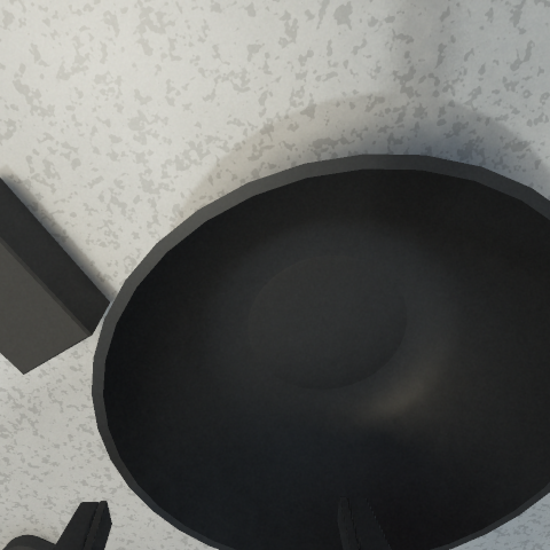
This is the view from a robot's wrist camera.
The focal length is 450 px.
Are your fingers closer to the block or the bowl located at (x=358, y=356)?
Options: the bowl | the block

the bowl

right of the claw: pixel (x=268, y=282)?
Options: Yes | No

Yes

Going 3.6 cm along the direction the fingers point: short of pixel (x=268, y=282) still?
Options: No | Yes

Yes

